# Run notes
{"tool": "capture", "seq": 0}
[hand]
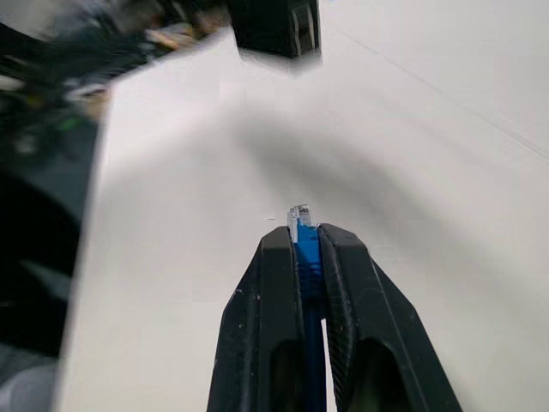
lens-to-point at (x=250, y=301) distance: 2.6 in
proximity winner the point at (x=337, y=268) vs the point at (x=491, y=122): The point at (x=337, y=268)
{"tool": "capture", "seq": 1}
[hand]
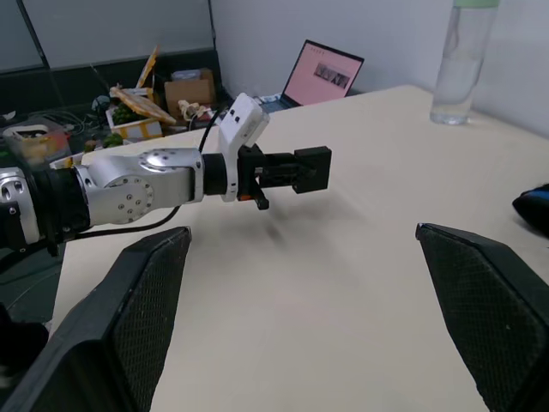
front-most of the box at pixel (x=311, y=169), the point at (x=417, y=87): The box at pixel (x=311, y=169)
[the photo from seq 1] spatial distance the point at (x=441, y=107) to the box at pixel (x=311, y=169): 15.7 in
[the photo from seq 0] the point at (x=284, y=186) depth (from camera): 11.5 in
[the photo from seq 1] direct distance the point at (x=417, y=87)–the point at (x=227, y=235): 26.3 in
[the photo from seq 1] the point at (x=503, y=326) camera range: 2.6 in
